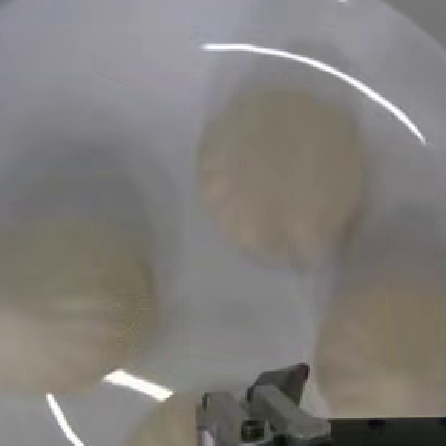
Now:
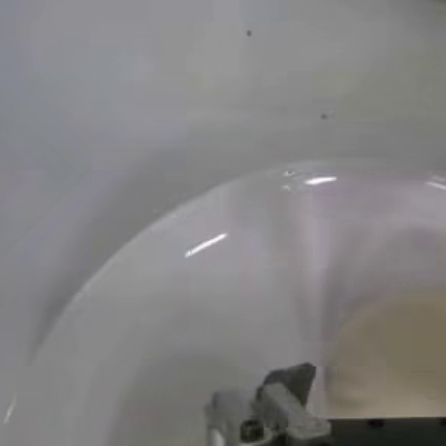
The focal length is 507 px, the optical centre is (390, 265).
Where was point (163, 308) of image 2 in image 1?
[40, 82]
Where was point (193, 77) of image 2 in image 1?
out of view
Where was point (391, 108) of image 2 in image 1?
out of view
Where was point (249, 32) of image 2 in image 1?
out of view
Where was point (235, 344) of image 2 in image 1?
[116, 129]
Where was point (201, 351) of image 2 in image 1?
[81, 133]
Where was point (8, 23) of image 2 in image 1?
out of view
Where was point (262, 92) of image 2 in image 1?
out of view
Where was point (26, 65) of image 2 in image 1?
out of view
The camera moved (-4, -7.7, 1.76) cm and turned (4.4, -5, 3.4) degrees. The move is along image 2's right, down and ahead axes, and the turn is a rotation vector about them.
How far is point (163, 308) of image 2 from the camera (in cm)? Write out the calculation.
In image 1: (40, 82)
Lens distortion: too large to triangulate
Depth by eye ≈ 23.2 cm
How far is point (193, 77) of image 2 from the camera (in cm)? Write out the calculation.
In image 1: out of view, so can't triangulate
Depth by eye ≈ 26.2 cm
